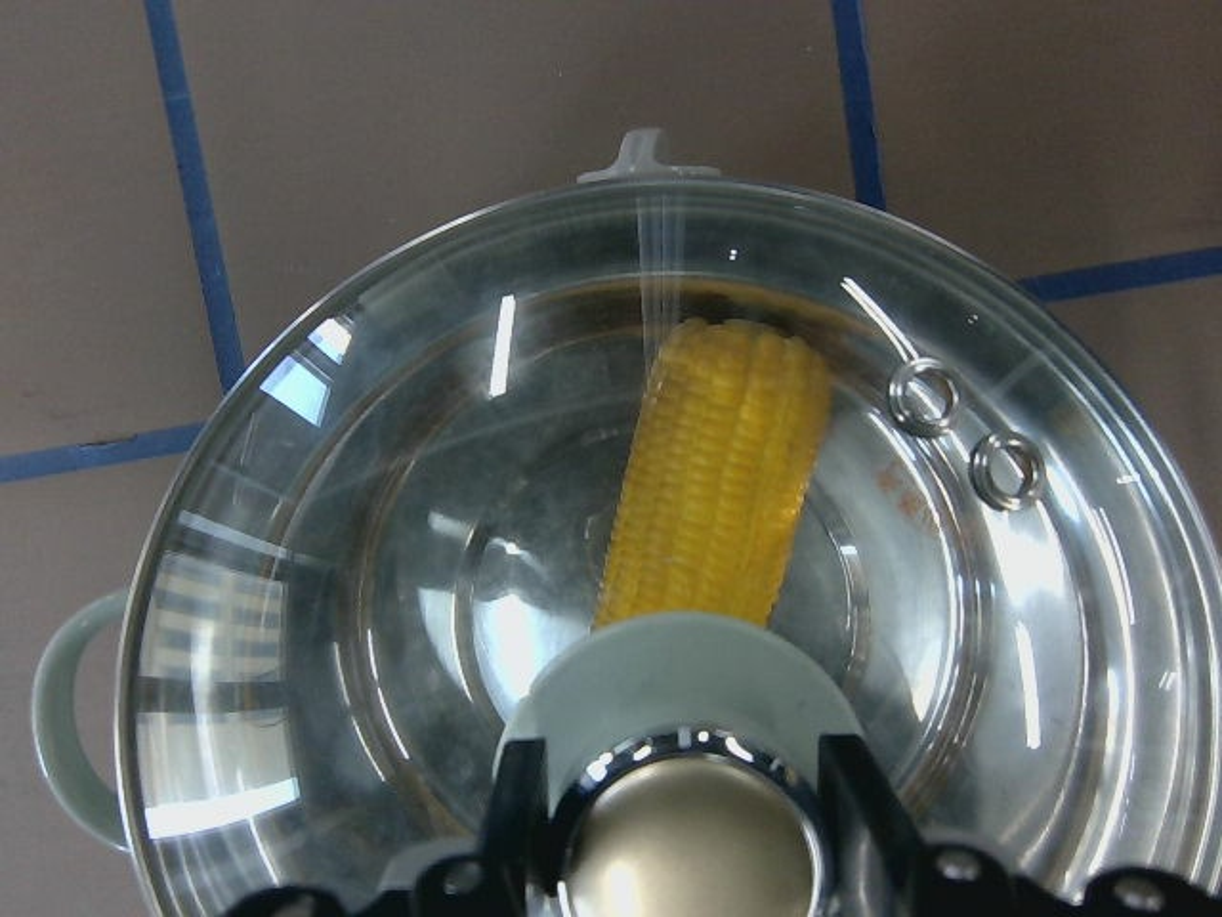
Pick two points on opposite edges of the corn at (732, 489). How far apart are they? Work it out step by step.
True size ≈ 4.8 cm
Opposite edges: (629, 462), (799, 507)
Size in pixels = √((799 − 629)² + (507 − 462)²) = 176 px
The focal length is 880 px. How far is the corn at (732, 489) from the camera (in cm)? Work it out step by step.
Distance from the camera = focal length × true size / size in pixels = 880 × 4.8 / 176 = 24.0 cm
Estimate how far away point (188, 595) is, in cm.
19.8
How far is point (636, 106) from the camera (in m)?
0.311
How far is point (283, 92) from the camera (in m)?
0.315
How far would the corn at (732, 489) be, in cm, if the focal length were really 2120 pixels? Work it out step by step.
Distance from the camera = focal length × true size / size in pixels = 2120 × 4.8 / 176 = 57.8 cm
